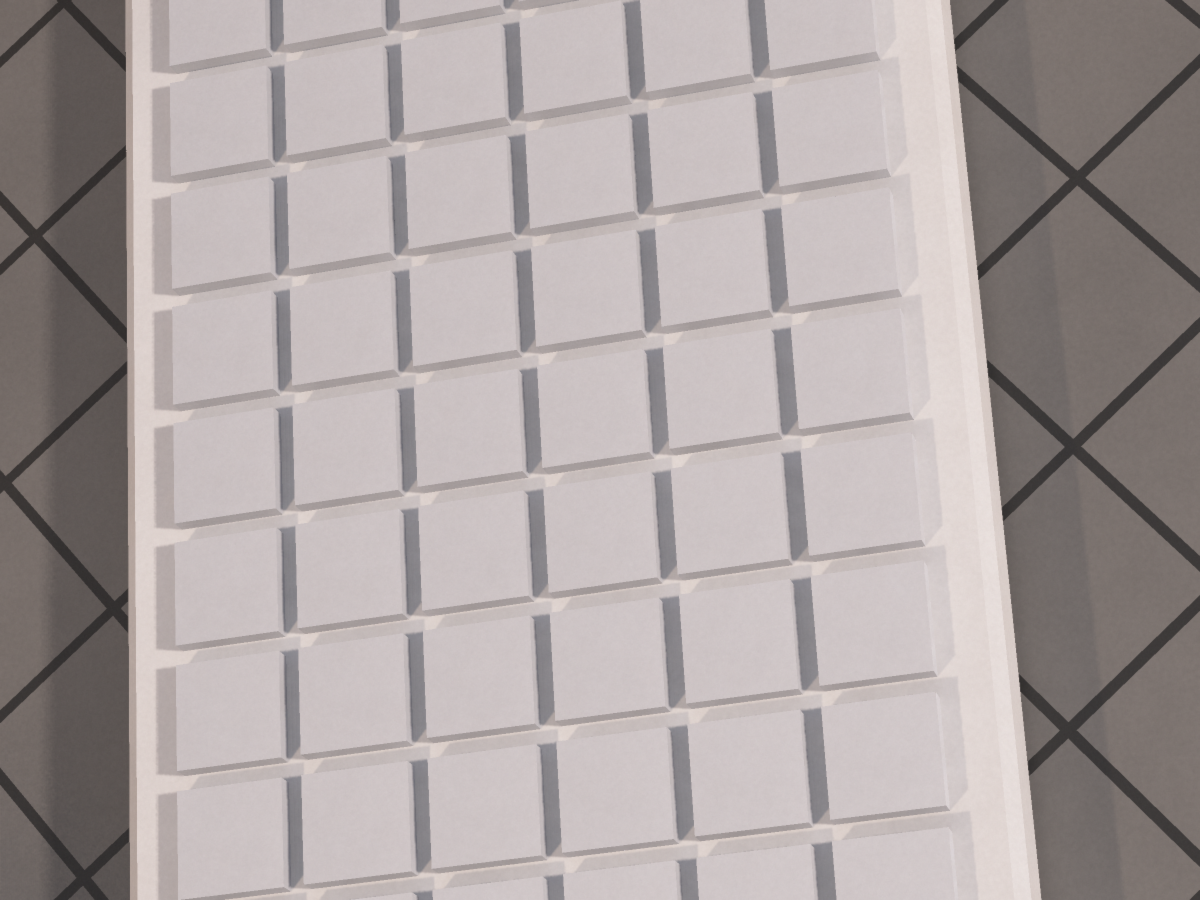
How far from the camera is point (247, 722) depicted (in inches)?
19.48

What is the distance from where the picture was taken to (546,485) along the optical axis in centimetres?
49.8

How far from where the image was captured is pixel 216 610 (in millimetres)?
502

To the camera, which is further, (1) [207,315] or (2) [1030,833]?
(1) [207,315]

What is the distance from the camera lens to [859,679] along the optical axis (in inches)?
18.57

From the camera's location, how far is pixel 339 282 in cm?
51.5

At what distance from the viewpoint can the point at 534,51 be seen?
519 millimetres

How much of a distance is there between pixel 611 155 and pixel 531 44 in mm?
24

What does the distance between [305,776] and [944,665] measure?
0.093 m

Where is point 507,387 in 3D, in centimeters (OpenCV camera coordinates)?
(-1.4, -0.9, 50.1)

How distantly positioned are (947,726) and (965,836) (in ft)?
0.051

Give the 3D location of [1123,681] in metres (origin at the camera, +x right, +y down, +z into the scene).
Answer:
(0.073, 0.032, 0.479)

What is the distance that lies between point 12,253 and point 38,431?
32 millimetres

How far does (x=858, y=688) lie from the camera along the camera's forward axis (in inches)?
18.68

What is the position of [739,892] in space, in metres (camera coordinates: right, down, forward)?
(0.019, 0.060, 0.466)

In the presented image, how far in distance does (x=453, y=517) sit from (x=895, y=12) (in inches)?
3.91

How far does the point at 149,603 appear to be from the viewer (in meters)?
0.509

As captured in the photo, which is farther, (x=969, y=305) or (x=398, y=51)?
(x=398, y=51)

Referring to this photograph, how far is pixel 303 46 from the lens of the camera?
0.532 metres

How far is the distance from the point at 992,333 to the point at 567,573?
0.237 ft
